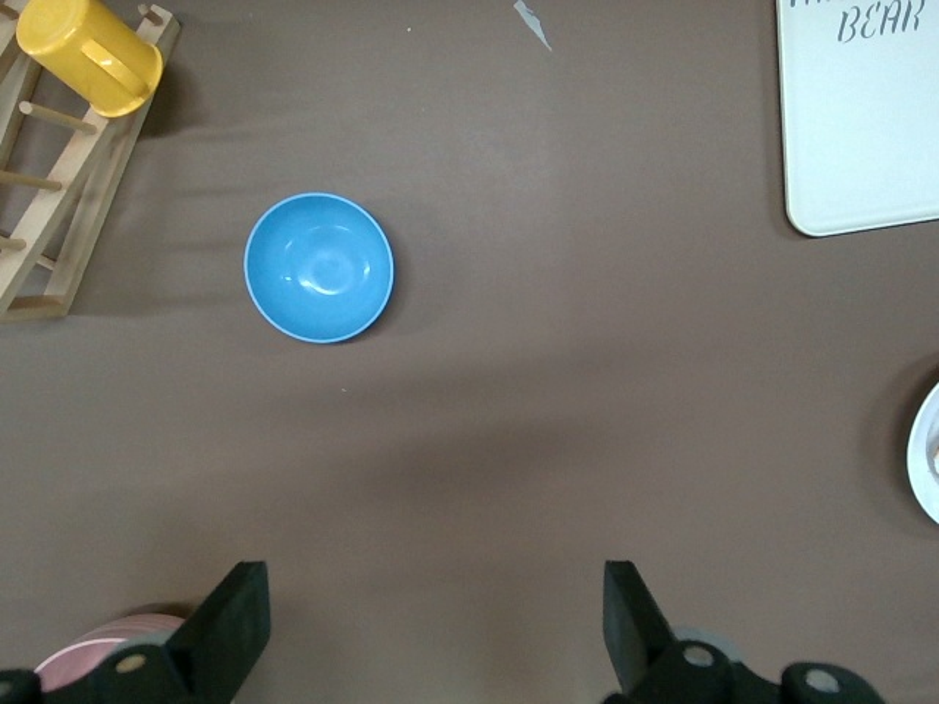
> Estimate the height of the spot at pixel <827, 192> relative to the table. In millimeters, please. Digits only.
0
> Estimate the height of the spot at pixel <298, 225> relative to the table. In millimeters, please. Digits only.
26
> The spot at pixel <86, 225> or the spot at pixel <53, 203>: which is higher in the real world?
spot at pixel <53, 203>
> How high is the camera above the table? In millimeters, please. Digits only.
577
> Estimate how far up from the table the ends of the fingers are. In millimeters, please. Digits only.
426
